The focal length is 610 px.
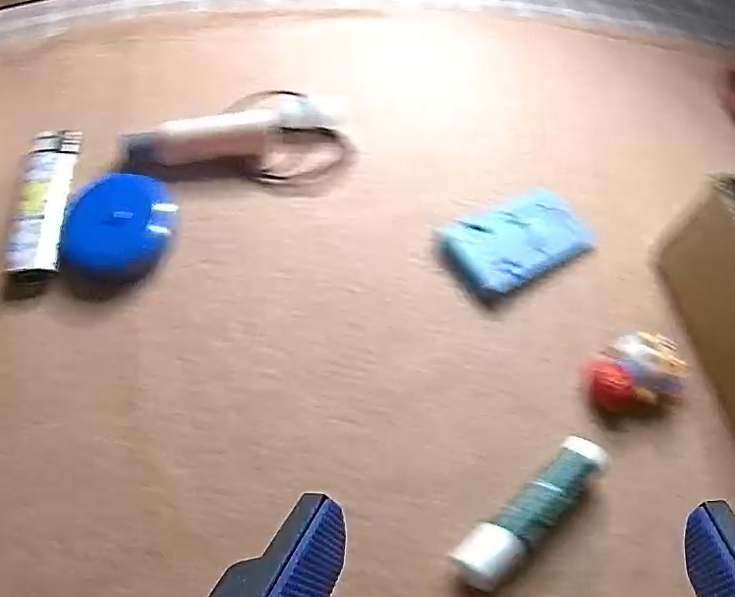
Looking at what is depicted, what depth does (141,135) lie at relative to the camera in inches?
10.21

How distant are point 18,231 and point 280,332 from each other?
0.413ft

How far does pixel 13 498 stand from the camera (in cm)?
18.1

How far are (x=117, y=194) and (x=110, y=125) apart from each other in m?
0.062

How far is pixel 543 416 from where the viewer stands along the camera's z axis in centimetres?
23.4

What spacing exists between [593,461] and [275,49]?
0.278 meters

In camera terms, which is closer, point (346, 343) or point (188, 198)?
point (346, 343)

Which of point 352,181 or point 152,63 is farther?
point 152,63

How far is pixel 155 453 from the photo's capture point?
20.1 cm

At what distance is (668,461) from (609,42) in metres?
0.343

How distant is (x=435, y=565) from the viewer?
0.195 m

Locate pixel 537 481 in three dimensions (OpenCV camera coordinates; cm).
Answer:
(6.0, 6.7, 20.8)

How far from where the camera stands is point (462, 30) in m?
0.382

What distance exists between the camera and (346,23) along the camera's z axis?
36.0 centimetres

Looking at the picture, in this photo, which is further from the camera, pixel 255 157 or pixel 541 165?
pixel 541 165

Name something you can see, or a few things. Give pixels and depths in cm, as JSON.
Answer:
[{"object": "small colourful toy", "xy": [635, 370], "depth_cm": 23.5}, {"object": "light blue flat pack", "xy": [515, 241], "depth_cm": 27.4}, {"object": "white lighter-like stick", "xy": [41, 197], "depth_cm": 23.9}, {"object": "green tube", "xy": [531, 510], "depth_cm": 19.6}, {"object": "blue disc", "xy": [118, 225], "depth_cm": 23.4}]

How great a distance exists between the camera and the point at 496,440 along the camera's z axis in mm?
225

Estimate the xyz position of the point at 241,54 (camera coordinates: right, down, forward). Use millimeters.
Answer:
(-78, -138, 325)
